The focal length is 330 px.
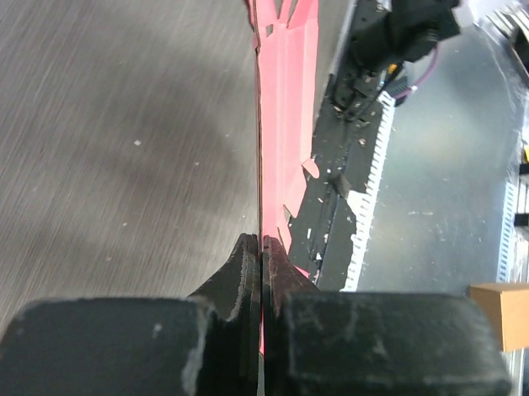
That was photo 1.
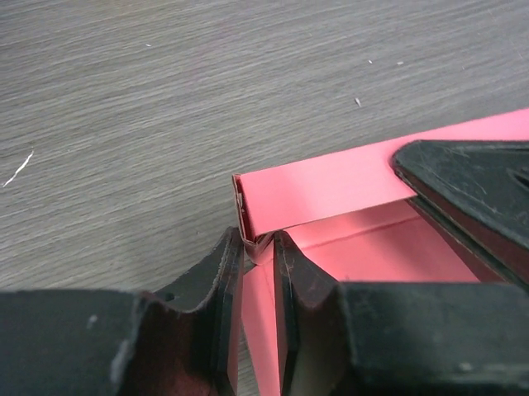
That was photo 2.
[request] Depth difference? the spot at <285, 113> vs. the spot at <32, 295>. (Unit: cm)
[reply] 17.6
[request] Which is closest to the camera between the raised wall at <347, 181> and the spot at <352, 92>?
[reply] raised wall at <347, 181>
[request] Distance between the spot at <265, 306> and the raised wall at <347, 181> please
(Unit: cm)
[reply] 9.4
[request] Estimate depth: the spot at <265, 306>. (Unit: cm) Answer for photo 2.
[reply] 17.8
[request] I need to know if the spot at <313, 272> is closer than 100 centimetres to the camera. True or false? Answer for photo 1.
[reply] True.
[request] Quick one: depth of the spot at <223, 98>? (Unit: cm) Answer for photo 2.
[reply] 21.0
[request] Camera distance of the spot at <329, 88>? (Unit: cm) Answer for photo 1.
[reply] 45.2
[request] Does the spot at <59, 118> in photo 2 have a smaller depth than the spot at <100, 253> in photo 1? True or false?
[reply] True.
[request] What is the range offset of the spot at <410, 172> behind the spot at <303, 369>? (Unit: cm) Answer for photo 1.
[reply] 48.9
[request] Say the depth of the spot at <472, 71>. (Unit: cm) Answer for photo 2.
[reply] 22.7
